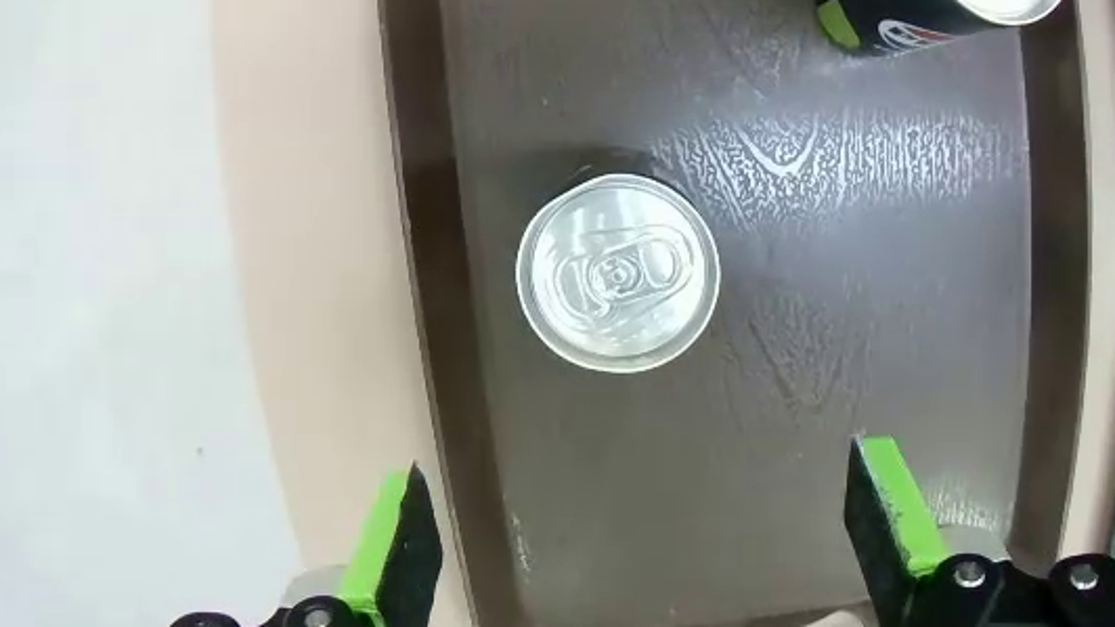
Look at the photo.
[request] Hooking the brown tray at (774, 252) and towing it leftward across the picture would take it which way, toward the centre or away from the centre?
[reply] toward the centre
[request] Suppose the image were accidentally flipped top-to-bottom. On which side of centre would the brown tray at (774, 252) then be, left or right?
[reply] right
